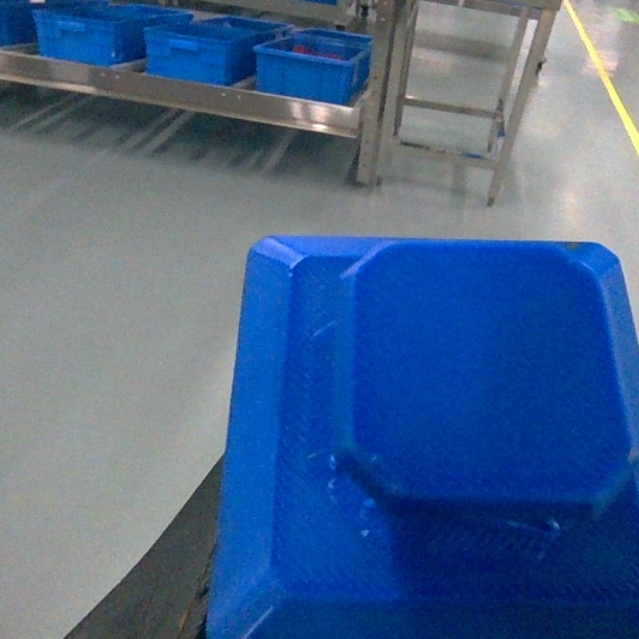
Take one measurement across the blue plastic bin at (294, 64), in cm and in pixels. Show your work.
Physical span ≈ 35.7 cm
Edges: (257, 58), (357, 75)
Apparent span = √((357 − 257)² + (75 − 58)²) = 101 px
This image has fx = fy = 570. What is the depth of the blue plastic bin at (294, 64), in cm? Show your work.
Distance from the camera = focal length × physical span ÷ apparent span = 570 × 35.7 ÷ 101 = 201.5 cm
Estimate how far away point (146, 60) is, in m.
2.229
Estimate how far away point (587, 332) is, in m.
0.062
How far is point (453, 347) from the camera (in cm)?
6.2
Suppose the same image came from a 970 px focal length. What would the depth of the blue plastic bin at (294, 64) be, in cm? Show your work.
Distance from the camera = focal length × physical span ÷ apparent span = 970 × 35.7 ÷ 101 = 342.9 cm
